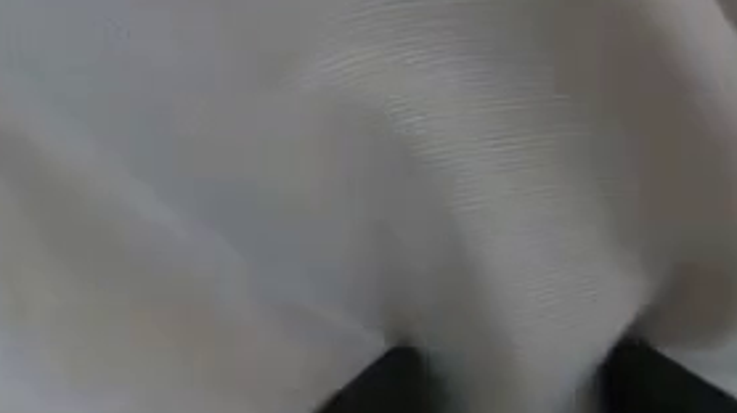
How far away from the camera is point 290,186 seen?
10.7cm

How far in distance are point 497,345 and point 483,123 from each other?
0.03 m

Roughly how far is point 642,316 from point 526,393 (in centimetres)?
1.7

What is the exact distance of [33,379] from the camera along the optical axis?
4.55 inches

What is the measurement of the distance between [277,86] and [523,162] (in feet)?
0.10

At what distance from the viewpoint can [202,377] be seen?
0.372 feet

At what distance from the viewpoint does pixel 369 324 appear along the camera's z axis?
11.0 centimetres

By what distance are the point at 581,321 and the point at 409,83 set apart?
0.04 metres

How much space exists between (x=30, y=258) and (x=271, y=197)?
3.2 centimetres

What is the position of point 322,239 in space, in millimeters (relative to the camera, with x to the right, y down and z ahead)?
(-6, 4, 108)

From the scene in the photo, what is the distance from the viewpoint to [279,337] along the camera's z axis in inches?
4.44

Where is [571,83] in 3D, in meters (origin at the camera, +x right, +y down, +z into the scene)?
(0.024, -0.014, 0.100)

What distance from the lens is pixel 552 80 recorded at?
0.10 m

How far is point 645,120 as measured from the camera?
0.325 ft

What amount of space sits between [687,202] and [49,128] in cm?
7.9

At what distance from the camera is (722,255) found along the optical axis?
0.323 ft

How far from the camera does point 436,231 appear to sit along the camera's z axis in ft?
0.34

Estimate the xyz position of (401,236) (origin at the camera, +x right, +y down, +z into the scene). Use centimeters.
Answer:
(0.4, 0.4, 10.5)
